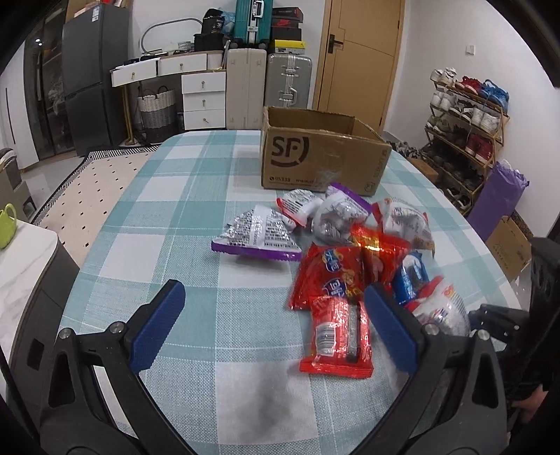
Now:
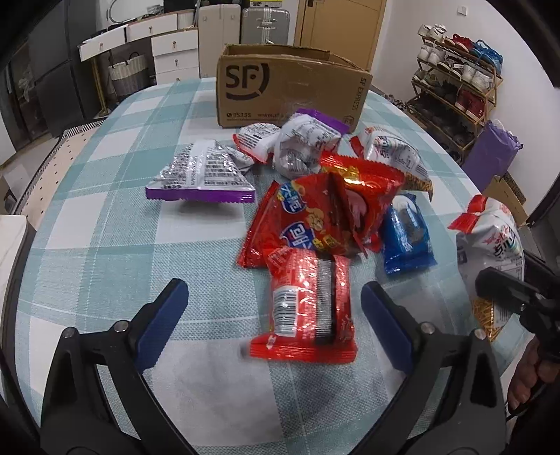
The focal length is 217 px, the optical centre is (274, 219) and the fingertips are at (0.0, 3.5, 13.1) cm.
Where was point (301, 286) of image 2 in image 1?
[337, 323]
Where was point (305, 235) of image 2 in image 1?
[340, 287]
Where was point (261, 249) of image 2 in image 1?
[307, 296]
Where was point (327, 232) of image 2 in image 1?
[355, 285]
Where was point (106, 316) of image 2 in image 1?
[175, 343]
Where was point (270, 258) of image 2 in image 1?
[314, 303]
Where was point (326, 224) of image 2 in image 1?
[356, 280]
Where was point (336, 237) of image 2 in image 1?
[361, 288]
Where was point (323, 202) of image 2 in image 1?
[355, 265]
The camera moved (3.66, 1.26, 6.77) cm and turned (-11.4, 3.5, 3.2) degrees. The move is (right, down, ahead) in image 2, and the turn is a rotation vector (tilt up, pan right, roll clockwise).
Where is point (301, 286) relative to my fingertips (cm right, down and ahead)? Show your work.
Match in image 1: (337, 323)
Lens distortion: too large to triangulate
Depth by eye ≈ 13.9 cm
Right of the camera ≈ 1.7 cm
Down from the camera ≈ 4.5 cm
From the fingertips = (right, down, depth) − fingertips = (1.7, 4.5, 13.9) − (0.0, 3.5, 13.1) = (1.7, 1.0, 0.8) cm
Would closing now pinch that exact spot? maybe
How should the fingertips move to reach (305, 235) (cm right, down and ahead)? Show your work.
Match in image 1: (340, 287)
Lens distortion: too large to triangulate
Depth by eye ≈ 15.8 cm
Right of the camera = (x − centre x) × depth / focal length = (305 − 274) × 15.8 / 217 = 2.3 cm
Down from the camera = (y − centre y) × depth / focal length = (235 − 219) × 15.8 / 217 = 1.2 cm
From the fingertips = (right, down, depth) − fingertips = (2.3, 1.2, 15.8) − (0.0, 3.5, 13.1) = (2.3, -2.3, 2.7) cm
Would closing now pinch that exact spot? no
